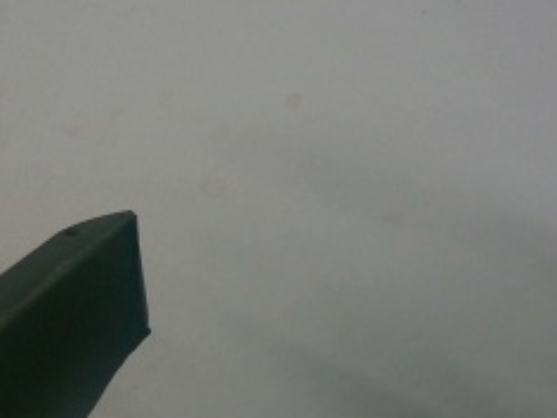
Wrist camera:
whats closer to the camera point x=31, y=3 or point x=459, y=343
point x=459, y=343
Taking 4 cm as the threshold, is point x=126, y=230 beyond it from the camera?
yes
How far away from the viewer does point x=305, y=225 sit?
roughly 15.9 cm
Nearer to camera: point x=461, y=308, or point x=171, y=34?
point x=461, y=308
